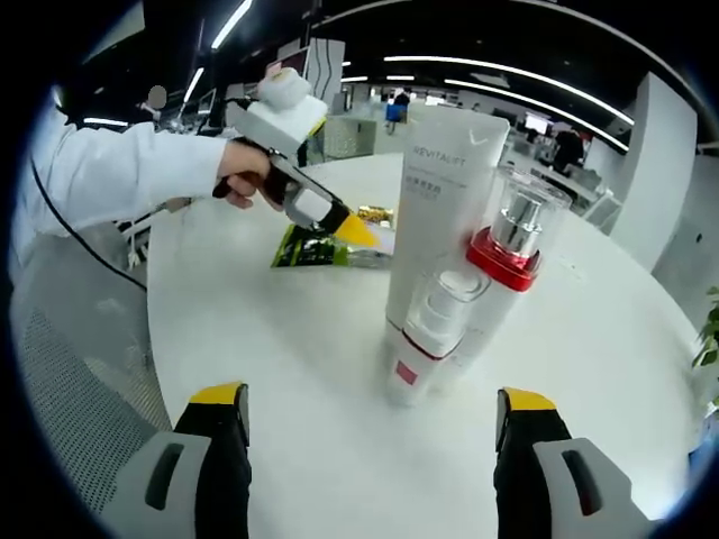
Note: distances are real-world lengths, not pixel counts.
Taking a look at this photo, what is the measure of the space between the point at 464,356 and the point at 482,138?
123 mm

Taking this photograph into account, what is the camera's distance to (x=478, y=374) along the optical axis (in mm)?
190

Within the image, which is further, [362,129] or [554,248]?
[362,129]

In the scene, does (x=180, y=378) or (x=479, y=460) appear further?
(x=180, y=378)

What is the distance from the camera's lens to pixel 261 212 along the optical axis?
1.263ft

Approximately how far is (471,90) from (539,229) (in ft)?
18.507

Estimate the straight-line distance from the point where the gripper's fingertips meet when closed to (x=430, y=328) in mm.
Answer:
42

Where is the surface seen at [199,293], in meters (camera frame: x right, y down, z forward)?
(-0.210, 0.016, 0.229)

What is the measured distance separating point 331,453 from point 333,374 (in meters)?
0.066

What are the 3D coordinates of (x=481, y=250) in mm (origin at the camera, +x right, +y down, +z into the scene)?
(51, -14, 104)

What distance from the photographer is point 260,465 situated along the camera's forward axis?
0.379ft

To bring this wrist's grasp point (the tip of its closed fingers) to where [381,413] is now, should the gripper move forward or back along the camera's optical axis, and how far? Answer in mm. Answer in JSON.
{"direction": "forward", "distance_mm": 33}

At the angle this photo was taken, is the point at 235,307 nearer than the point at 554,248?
Yes

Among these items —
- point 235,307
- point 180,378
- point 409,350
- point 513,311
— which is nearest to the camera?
point 409,350

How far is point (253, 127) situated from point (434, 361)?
21.9cm

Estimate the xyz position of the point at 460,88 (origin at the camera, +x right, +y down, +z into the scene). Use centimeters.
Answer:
(184.6, -415.2, 361.5)

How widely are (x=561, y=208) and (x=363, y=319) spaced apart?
191 millimetres

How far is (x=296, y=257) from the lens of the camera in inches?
11.40

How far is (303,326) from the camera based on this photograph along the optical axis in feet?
0.708

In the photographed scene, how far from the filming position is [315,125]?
0.173m

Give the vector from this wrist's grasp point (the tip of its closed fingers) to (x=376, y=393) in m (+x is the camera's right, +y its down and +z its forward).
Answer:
(-0.009, 0.034, 0.045)

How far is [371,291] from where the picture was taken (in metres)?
0.259

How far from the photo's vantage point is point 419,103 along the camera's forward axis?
3.79 inches

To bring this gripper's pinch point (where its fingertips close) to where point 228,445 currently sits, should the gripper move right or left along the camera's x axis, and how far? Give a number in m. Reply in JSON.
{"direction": "left", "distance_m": 0.062}

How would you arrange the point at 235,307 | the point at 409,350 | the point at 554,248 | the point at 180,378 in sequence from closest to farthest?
the point at 409,350, the point at 180,378, the point at 235,307, the point at 554,248

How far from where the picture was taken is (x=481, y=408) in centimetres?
16.4
